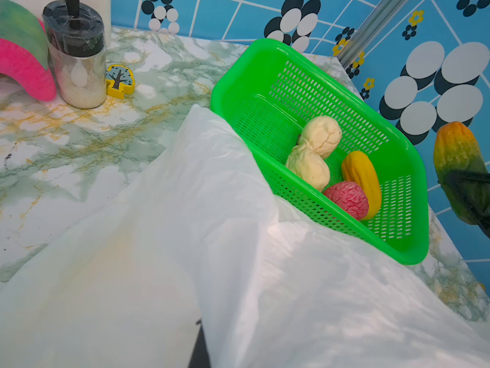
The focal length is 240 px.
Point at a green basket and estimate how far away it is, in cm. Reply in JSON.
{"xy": [273, 91], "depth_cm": 50.7}
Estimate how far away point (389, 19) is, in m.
0.652
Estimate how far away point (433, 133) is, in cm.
60.4
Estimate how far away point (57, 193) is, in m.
0.303
